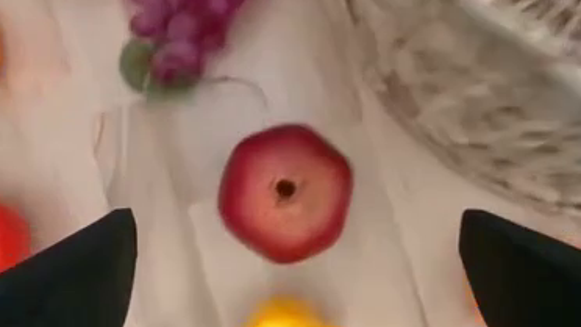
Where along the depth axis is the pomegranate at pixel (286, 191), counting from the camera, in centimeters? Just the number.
27.5
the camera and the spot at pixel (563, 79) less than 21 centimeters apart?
Yes
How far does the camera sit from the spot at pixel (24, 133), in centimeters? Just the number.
34.7
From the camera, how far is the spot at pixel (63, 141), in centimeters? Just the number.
34.7
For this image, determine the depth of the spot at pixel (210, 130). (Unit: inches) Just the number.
13.8
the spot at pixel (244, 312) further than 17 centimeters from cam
Yes
